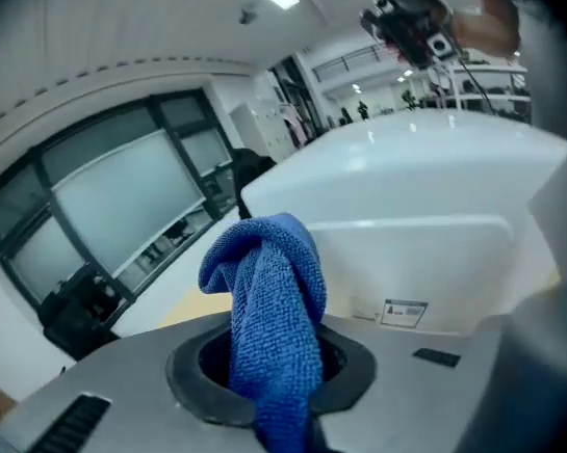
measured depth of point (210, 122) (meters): 2.29
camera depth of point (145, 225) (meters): 1.55
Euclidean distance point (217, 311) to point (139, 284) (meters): 2.04
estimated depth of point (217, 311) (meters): 0.37
